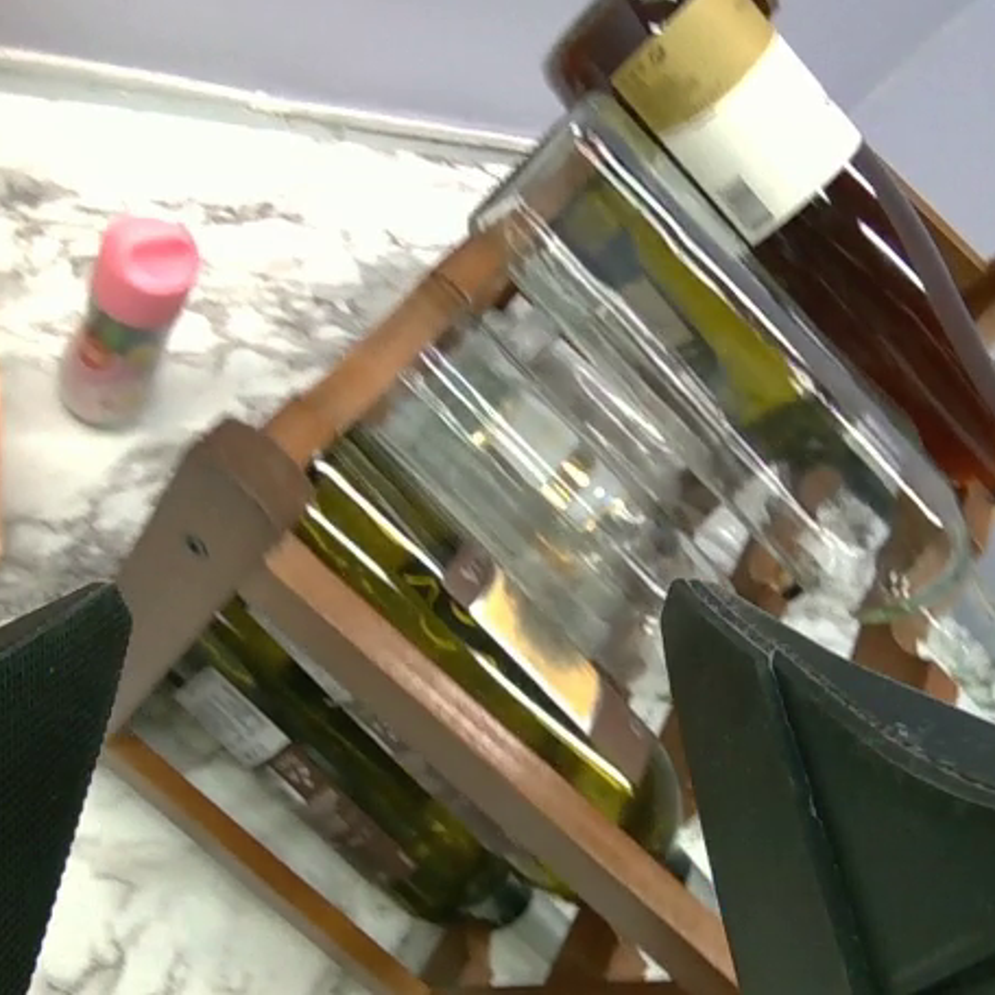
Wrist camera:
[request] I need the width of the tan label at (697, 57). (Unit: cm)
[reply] 3.1 centimeters
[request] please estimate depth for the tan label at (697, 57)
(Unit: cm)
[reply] 33.2 centimeters
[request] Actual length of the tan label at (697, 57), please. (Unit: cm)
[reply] 5.7 centimeters
